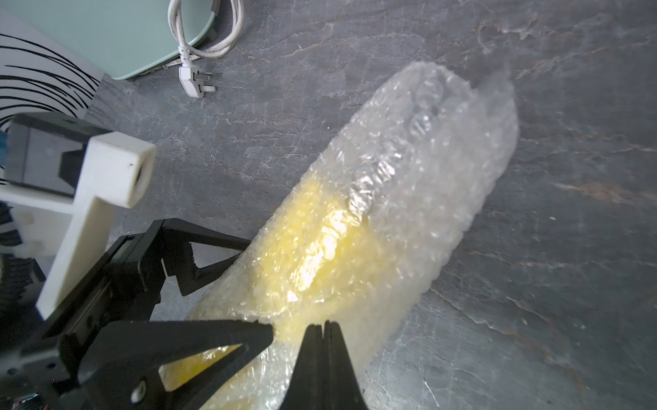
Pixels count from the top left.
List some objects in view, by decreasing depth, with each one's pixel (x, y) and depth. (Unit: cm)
- light green appliance: [124, 39], 30.5 cm
- white power plug: [192, 79], 28.6 cm

